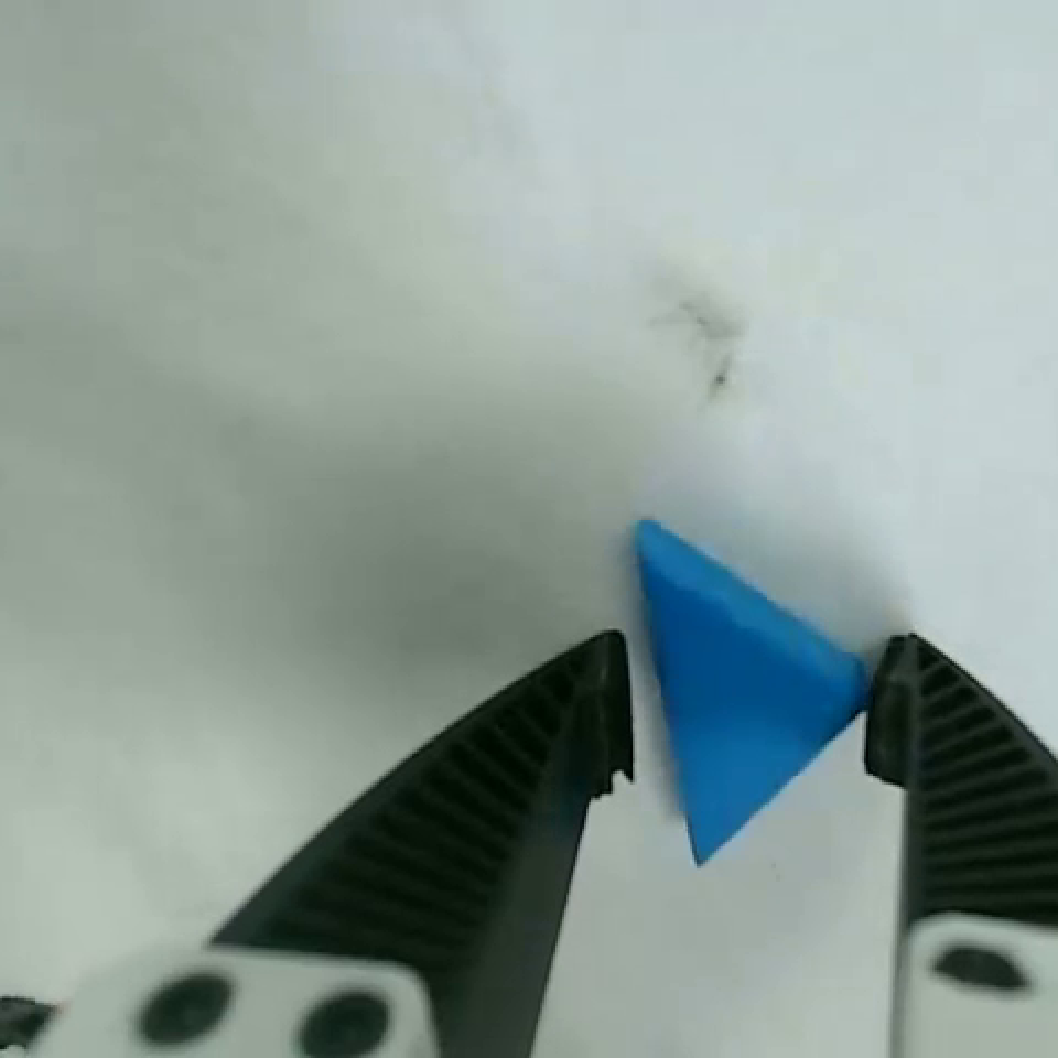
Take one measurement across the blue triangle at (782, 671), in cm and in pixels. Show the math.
True size ≈ 2.7 cm
Endpoints: (660, 694), (860, 658)
Size in the image = √((860 - 660)² + (694 - 658)²) = 203 px
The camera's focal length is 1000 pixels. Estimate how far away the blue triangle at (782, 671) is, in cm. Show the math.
Depth = focal length × true size / size in the image = 1000 × 2.7 / 203 = 13.3 cm
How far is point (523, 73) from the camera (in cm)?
10.8
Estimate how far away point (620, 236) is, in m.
0.115
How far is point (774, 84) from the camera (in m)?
0.108
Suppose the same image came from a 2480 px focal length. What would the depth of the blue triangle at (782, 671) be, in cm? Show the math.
Depth = focal length × true size / size in the image = 2480 × 2.7 / 203 = 33.0 cm
